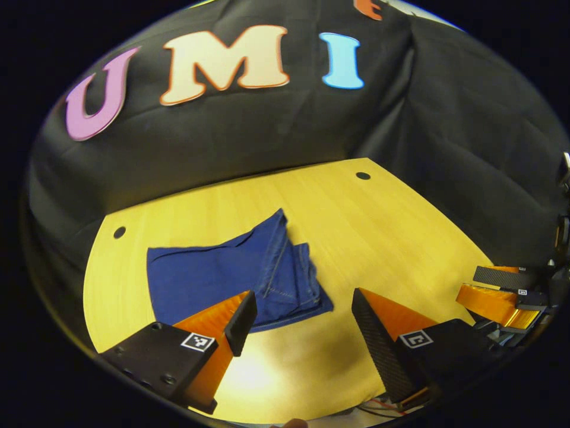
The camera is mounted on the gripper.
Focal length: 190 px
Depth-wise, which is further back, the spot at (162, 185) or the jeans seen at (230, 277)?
the spot at (162, 185)
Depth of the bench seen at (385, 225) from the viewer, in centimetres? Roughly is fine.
around 41 cm
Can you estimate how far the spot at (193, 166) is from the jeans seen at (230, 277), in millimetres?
around 362 mm
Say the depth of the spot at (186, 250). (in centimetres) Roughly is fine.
around 32 cm
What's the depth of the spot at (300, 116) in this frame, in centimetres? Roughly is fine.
around 46 cm
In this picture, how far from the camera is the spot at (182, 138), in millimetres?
around 397 mm
